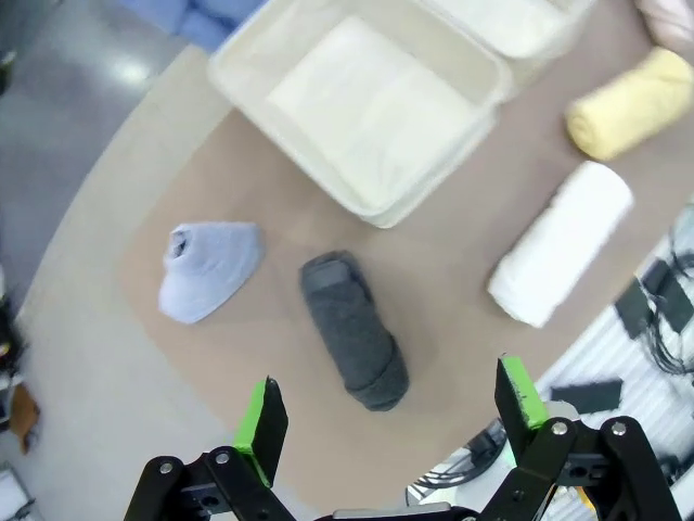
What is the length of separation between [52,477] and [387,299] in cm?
292.1

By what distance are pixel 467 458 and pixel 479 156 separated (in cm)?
51.1

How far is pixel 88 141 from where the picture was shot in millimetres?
1687

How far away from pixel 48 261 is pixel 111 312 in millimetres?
606

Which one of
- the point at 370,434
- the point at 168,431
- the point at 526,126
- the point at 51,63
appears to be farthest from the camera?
the point at 51,63

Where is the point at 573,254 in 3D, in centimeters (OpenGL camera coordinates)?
(26.2, 1.3, -40.1)

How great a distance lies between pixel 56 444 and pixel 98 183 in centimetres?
169.9

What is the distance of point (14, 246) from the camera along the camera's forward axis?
1.861m

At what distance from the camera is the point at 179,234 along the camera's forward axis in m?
0.374

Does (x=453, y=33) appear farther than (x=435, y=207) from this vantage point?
No

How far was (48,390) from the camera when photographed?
183.0cm

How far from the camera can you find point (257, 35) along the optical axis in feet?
1.389

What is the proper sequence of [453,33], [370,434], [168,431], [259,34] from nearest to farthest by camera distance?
[453,33]
[259,34]
[370,434]
[168,431]

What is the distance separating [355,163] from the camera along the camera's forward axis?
1.691 feet

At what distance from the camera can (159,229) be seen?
1.920ft

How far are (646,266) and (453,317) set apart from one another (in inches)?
16.14

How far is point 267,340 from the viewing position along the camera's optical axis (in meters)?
0.556

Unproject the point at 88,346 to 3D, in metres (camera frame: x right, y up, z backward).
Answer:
(-1.339, -0.421, -1.710)

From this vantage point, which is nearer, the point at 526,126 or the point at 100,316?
the point at 526,126

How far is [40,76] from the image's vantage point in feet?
5.963

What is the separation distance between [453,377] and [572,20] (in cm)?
47.5

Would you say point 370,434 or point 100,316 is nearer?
point 370,434

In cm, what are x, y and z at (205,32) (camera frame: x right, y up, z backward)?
(-24.4, 40.6, -57.0)
